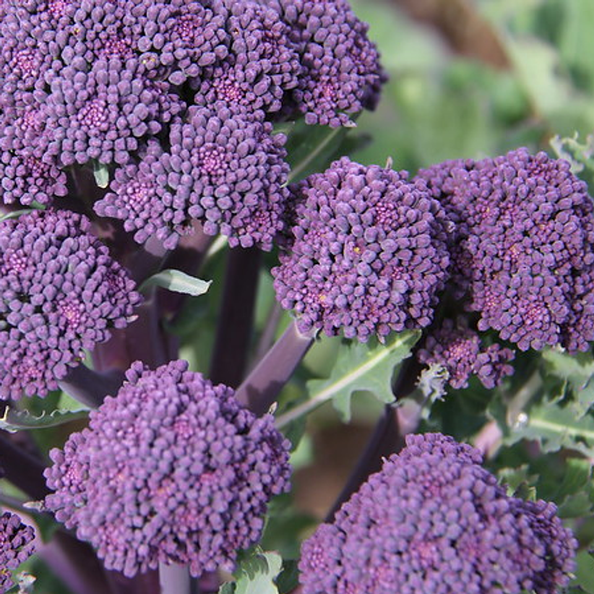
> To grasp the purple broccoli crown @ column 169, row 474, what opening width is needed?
37 mm.
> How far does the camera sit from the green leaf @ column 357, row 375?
254 mm.
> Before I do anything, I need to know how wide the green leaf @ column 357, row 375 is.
13 mm.
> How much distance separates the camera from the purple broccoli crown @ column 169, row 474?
207 mm.
